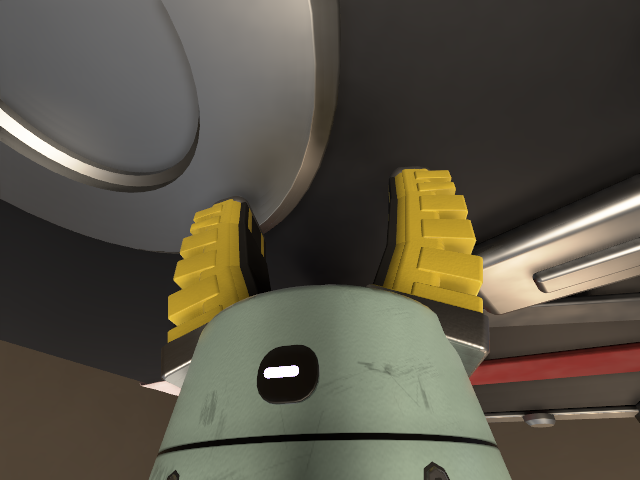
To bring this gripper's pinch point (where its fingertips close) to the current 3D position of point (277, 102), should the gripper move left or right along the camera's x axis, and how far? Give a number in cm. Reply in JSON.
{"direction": "left", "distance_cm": 1.9}

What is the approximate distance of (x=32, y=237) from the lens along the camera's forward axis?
19.3cm

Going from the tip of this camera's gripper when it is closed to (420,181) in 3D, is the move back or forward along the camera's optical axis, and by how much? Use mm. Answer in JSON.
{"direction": "back", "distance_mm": 21}

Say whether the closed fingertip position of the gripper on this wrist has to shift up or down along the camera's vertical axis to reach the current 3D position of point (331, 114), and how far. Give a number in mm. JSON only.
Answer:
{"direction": "up", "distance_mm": 47}

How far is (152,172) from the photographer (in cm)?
14.4

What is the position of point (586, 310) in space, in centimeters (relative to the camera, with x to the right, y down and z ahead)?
(23.3, 6.2, 20.7)

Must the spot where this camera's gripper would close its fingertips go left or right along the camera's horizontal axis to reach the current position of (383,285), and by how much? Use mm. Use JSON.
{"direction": "right", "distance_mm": 18}

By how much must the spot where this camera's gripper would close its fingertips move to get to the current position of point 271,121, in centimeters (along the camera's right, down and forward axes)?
(-2.2, -4.3, -1.1)

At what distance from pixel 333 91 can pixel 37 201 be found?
19.1cm

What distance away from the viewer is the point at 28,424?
1.242 meters

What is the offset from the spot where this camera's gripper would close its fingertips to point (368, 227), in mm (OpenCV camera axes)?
(34, 2, 48)

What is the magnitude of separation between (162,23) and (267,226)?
0.340 feet

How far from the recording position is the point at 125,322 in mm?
291

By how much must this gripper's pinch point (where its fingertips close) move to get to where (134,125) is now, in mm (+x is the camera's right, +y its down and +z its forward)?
(-99, -51, 9)

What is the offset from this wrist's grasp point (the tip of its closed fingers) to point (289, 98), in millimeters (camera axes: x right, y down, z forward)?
(-13, -49, -17)

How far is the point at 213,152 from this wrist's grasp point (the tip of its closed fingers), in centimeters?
6.3

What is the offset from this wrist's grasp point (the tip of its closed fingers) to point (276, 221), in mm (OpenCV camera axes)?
(-29, -1, 36)

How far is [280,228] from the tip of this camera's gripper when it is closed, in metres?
0.061

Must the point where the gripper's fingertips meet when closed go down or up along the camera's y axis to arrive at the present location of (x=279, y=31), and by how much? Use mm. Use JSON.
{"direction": "up", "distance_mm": 65}
